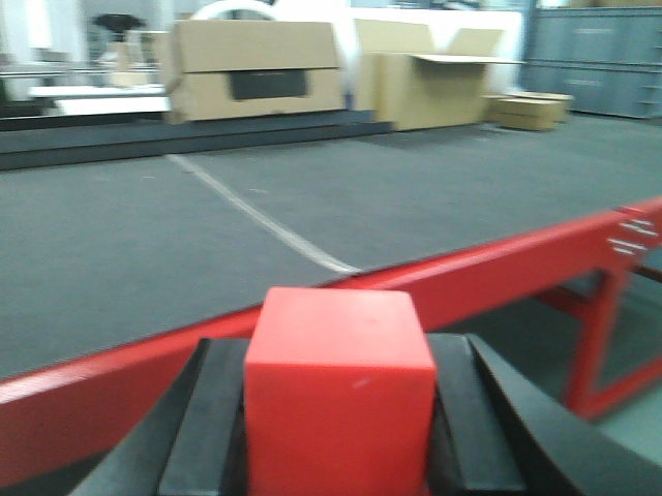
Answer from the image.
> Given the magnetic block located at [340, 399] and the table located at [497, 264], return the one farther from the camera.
the table
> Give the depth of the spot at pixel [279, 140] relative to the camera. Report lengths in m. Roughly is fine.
1.81m
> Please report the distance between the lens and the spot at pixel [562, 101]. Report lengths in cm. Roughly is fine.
213cm
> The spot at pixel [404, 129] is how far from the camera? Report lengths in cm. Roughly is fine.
211cm
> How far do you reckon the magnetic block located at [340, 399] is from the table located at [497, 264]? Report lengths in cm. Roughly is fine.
73cm
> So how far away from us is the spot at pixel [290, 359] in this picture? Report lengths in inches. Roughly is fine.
4in
